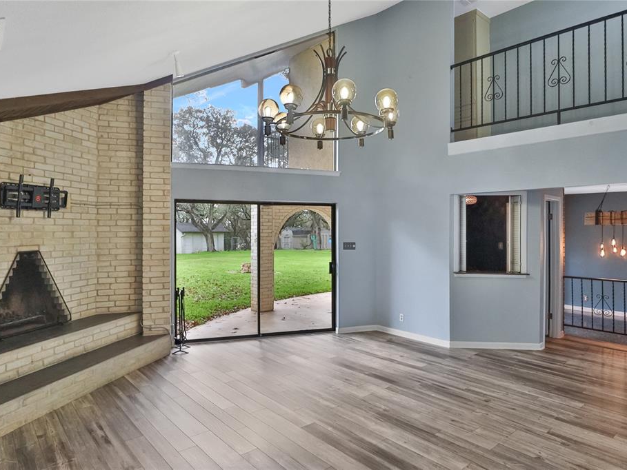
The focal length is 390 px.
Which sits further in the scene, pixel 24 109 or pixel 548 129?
pixel 548 129

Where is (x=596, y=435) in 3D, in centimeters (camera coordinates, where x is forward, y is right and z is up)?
(327, 229, -163)

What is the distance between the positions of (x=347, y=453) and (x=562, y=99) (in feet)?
19.7

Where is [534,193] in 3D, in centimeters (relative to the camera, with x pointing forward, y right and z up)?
(561, 307, 58)

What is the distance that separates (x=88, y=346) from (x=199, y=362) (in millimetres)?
1305

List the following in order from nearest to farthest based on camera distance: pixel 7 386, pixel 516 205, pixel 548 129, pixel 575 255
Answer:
1. pixel 7 386
2. pixel 548 129
3. pixel 516 205
4. pixel 575 255

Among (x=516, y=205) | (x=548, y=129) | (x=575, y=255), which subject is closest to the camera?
(x=548, y=129)

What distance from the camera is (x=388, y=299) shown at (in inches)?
254

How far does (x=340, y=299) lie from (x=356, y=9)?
4.51 meters

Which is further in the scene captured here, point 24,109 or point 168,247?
point 168,247

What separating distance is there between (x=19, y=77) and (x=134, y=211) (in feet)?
8.42

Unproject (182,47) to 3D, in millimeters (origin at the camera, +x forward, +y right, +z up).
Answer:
(4014, -1351, 1928)

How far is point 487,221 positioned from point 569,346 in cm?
217

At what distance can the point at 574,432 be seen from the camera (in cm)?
332

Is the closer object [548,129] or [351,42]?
[548,129]

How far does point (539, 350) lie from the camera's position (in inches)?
219

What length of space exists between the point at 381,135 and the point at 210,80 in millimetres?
2800

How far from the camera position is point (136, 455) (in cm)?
288

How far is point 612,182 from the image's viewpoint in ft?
14.0

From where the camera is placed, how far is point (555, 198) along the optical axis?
20.3 ft

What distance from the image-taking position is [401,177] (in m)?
6.23

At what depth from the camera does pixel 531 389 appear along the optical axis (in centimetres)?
421

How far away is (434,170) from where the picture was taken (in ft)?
19.1
